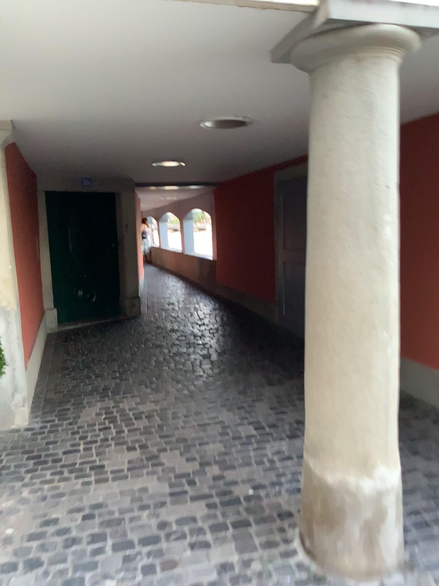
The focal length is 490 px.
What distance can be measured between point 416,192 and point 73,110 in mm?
2641

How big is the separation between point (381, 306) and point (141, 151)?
339cm

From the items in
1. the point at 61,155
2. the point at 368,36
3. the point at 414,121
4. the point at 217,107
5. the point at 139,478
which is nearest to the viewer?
the point at 368,36

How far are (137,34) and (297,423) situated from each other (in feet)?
8.74

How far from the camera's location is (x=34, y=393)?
13.5 ft

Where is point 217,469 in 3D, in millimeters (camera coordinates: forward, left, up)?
(2854, 8, -1073)

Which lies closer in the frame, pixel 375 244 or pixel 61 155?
pixel 375 244

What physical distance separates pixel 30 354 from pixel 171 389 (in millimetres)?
1216

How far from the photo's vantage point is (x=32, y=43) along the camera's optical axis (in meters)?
1.90

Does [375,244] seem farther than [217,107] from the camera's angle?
No

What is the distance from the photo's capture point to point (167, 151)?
476 cm

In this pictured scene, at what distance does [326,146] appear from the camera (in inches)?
73.4

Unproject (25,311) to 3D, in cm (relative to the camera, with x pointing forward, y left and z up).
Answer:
(383, 152, -19)

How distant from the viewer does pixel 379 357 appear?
1904mm

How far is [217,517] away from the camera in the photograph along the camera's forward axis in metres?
2.41

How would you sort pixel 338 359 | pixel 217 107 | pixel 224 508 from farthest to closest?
pixel 217 107, pixel 224 508, pixel 338 359

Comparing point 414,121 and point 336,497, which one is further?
point 414,121

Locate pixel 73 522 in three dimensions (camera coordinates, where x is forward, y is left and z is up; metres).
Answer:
(2.39, 0.72, -1.16)

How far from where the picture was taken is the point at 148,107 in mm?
2951

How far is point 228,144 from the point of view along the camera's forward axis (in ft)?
14.9

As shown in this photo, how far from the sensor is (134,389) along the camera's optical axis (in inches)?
166

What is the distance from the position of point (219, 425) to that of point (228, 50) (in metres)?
2.41

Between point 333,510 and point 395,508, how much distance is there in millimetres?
262
